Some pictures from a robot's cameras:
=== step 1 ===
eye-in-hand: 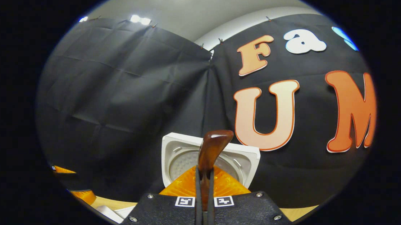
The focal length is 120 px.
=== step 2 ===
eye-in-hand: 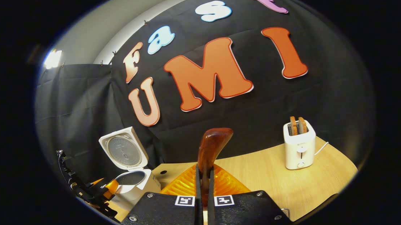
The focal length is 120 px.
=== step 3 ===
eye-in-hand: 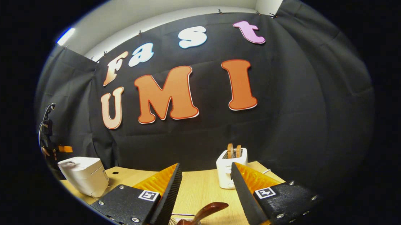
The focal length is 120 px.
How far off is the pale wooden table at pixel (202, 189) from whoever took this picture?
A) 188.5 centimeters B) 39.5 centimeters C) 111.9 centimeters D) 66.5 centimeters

B

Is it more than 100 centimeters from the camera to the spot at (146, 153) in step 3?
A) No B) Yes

A

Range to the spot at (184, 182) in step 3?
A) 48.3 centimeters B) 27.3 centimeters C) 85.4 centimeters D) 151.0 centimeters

A

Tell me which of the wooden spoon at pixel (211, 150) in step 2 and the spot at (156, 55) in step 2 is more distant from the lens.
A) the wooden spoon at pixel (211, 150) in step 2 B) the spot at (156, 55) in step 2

B

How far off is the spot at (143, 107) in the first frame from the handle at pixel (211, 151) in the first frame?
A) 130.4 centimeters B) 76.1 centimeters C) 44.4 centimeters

B

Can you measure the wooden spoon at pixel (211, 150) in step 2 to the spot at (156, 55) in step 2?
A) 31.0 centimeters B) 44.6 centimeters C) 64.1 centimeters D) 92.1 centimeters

C

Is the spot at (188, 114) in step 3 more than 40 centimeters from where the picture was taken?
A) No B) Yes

B

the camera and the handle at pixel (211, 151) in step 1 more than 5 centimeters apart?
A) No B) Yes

B

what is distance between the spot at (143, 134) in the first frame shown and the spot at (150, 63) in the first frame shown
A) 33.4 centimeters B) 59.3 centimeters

B

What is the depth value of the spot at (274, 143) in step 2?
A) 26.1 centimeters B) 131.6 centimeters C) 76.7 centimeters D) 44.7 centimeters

D

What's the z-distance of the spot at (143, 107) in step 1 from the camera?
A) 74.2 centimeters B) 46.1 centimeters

A

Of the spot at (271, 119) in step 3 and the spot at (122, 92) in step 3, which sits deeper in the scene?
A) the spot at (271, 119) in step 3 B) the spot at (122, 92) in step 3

B

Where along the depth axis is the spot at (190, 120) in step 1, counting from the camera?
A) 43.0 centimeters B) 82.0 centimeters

B

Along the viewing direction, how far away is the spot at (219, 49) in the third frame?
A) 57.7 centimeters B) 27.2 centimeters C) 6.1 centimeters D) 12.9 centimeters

A

